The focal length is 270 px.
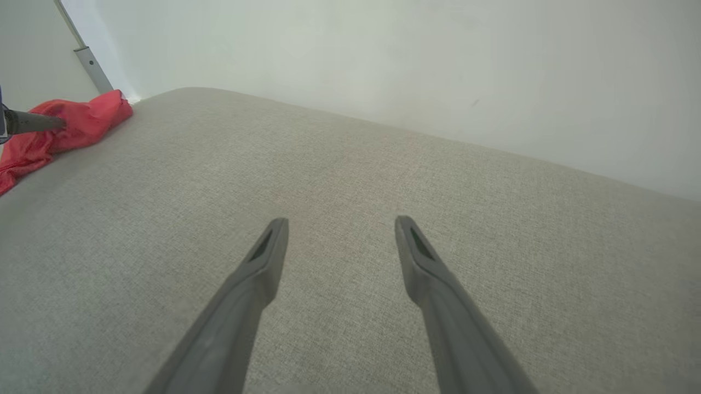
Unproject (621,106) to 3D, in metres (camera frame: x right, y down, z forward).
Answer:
(0.358, -0.147, 0.339)

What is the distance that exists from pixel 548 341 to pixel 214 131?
1.333 feet

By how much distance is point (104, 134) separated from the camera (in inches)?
14.58

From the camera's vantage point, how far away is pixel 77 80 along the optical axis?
2.586 feet

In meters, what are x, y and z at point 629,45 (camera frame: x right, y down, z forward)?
(0.334, -0.207, 0.300)

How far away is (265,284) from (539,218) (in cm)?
23.9

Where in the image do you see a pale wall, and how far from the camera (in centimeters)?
(383, 54), 45.1 centimeters

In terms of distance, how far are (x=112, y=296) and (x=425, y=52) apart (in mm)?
490

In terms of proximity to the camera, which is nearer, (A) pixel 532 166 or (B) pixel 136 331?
(B) pixel 136 331

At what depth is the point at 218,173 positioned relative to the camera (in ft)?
0.93

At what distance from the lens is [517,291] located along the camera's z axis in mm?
181

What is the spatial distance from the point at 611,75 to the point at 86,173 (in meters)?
0.66

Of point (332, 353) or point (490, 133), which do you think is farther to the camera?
point (490, 133)

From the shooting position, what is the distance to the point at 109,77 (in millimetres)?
862

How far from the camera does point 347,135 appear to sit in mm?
345

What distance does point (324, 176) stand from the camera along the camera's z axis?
10.85 inches

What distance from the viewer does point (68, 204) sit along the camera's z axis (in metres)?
0.27
